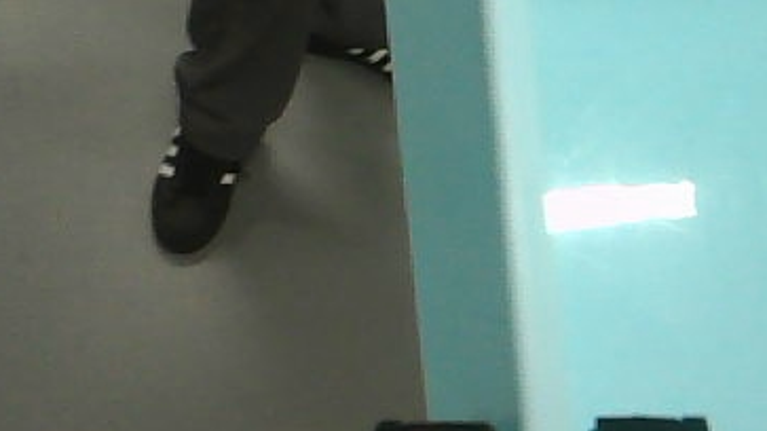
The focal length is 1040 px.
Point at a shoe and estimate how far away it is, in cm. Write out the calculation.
Location: (193, 191)
Edge pixels: (167, 251), (209, 154)
Apparent size = √((209 - 167)² + (251 - 154)²) = 106 px
True size ≈ 14.7 cm
Depth = focal length · true size / apparent size = 1040 · 14.7 / 106 = 144.2 cm
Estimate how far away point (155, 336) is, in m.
1.336
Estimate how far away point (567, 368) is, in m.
0.228
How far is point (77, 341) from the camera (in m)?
1.308
